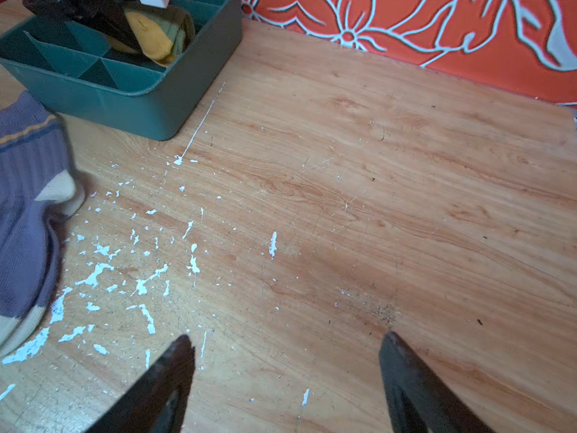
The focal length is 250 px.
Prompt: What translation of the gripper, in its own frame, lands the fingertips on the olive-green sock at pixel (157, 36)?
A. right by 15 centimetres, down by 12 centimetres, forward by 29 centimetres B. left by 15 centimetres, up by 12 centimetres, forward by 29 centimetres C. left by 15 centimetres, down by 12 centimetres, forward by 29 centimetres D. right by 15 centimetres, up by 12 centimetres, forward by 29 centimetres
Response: B. left by 15 centimetres, up by 12 centimetres, forward by 29 centimetres

